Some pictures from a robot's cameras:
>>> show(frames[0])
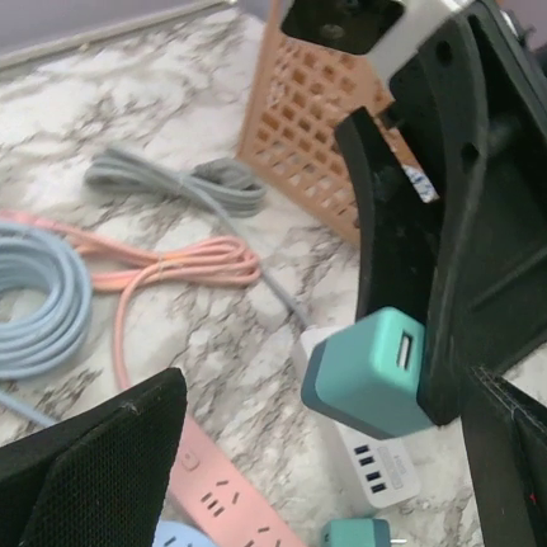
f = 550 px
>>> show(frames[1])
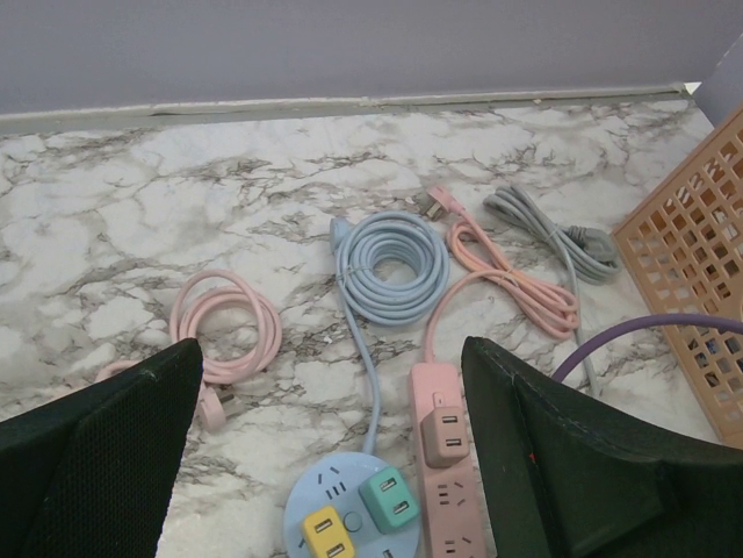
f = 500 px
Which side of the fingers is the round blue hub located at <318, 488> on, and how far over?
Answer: Left 0.9 in
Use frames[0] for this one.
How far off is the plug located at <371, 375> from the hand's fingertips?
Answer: 0.8 in
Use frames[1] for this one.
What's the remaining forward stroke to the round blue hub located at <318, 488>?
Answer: 2.0 in
